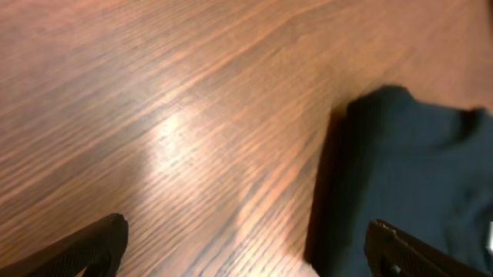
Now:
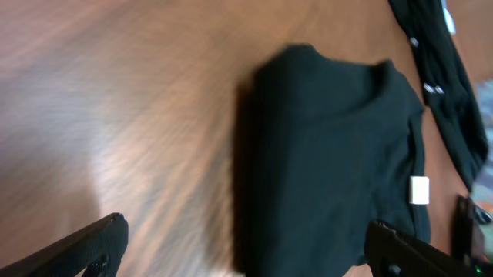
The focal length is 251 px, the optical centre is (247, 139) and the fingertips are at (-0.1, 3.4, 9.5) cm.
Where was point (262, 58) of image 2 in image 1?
[357, 92]
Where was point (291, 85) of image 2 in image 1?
[382, 118]
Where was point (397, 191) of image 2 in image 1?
[473, 232]
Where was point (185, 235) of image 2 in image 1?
[274, 220]
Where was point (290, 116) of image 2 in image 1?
[376, 144]
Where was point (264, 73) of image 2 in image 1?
[359, 105]
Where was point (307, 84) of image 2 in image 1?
[397, 119]
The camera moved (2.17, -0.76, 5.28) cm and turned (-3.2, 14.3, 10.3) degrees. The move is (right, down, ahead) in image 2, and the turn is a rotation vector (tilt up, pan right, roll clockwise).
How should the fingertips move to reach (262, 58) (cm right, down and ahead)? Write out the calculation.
Same point in image 1: (357, 92)
Lens distortion: small
Without the rotation = (357, 92) rotated by (3.2, -14.3, -10.3) degrees = (279, 69)
Parallax in x = 279 − 262 = 17 px
Pixels from centre = 279 − 247 = 32 px
Depth = (focal length × move right − pixels from centre × move ahead) / parallax = (251 × 2.17 − 32 × 5.28) / 17 = (544.67 − 168.96) / 17 = 375.71 / 17 = 22.1 cm
Right of the camera = (x − centre x) × depth / focal length = (262 − 247) × 22.1 / 251 = 1.3 cm
Down from the camera = (y − centre y) × depth / focal length = (58 − 139) × 22.1 / 251 = -7.1 cm
Offset = (right, down, depth) − fingertips = (1.3, -7.1, 22.1) − (-0.1, 3.4, 9.5) = (1.4, -10.5, 12.6) cm
Between the fingers? no
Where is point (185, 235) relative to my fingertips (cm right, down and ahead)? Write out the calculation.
Same point in image 1: (274, 220)
Lens distortion: small
Without the rotation = (274, 220) rotated by (3.2, -14.3, -10.3) degrees = (224, 204)
Parallax in x = 224 − 185 = 39 px
Pixels from centre = 224 − 247 = -23 px
Depth = (focal length × move right − pixels from centre × move ahead) / parallax = (251 × 2.17 − (-23) × 5.28) / 39 = (544.67 − (-121.44)) / 39 = 666.11 / 39 = 17.1 cm
Right of the camera = (x − centre x) × depth / focal length = (185 − 247) × 17.1 / 251 = -4.2 cm
Down from the camera = (y − centre y) × depth / focal length = (235 − 139) × 17.1 / 251 = 6.5 cm
Offset = (right, down, depth) − fingertips = (-4.2, 6.5, 17.1) − (-0.1, 3.4, 9.5) = (-4.1, 3.1, 7.6) cm
Between the fingers? no
